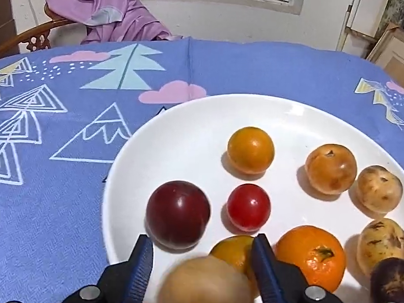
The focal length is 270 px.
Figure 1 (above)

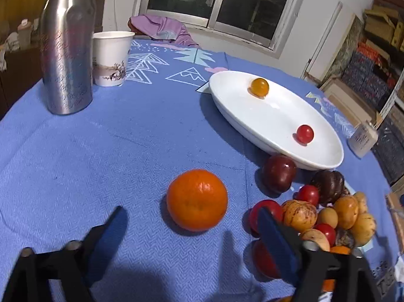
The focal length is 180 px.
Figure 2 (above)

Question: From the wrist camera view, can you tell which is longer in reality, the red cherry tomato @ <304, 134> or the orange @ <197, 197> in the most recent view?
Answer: the orange

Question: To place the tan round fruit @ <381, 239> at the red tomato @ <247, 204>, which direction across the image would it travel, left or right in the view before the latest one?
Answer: left

